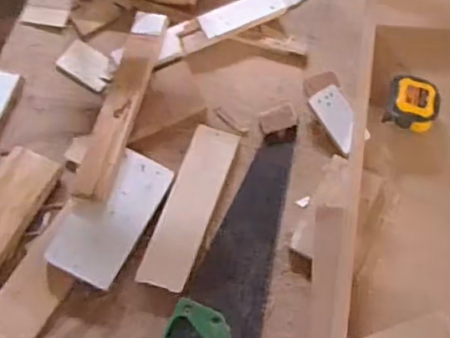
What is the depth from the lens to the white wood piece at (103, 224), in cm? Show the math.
Edges: (146, 156), (74, 276)
True size across the line of sight ≈ 19.0 cm
Size in pixels = √((146 - 74)² + (276 - 156)²) = 140 px
Focal length ≈ 540 px
Distance from the camera = focal length · true size / size in pixels = 540 · 19.0 / 140 = 73.3 cm
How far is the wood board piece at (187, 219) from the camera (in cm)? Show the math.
Edges: (221, 130), (157, 287)
True size across the line of sight ≈ 23.7 cm
Size in pixels = √((221 - 157)² + (287 - 130)²) = 170 px
Distance from the camera = focal length · true size / size in pixels = 540 · 23.7 / 170 = 75.3 cm
